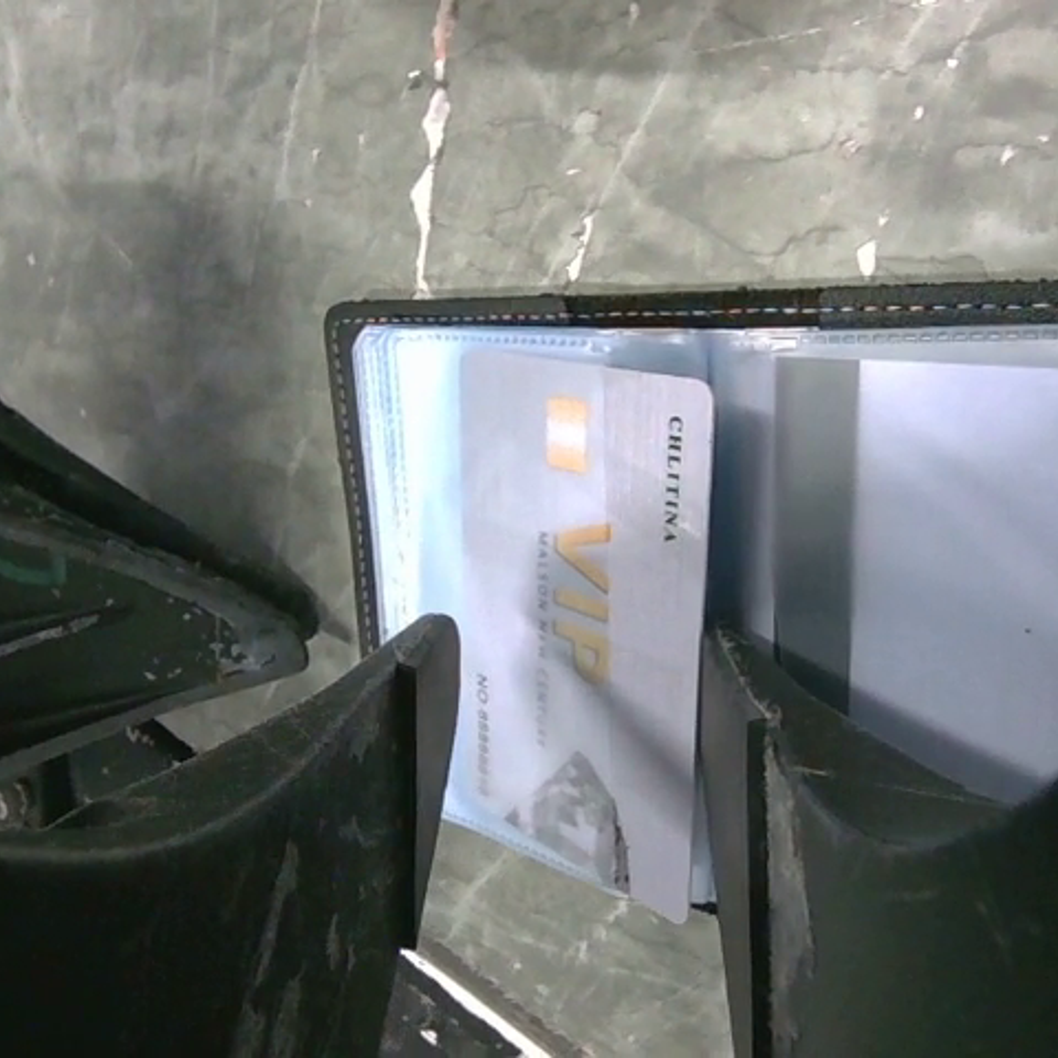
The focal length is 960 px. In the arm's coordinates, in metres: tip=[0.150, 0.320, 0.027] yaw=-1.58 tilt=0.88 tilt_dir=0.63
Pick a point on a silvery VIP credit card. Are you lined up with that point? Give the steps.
Silvery VIP credit card: pixel (585, 439)
Spot straight below the gripper: (592, 637)
Offset right in the image: about 0.000 m
Offset up in the image: about 0.031 m
Image right, in the arm's axes = (cos(yaw), sin(yaw)) = (cos(-1.58), sin(-1.58)) = (-0.009, -1.000)
Image up, in the arm's axes = (-sin(yaw), cos(yaw)) = (1.000, -0.009)
Move = offset right * image right + offset up * image up = 0.000 * (-0.009, -1.000) + 0.031 * (1.000, -0.009) = (0.031, 0.000) m
Goal = tip + move = (0.150, 0.320) + (0.031, 0.000) = (0.181, 0.320) m
Distance to move = sqrt(0.031^2 + 0.000^2) = 0.031 m
Lined up (within 0.02 m)? 0.031 >= 0.02, so no
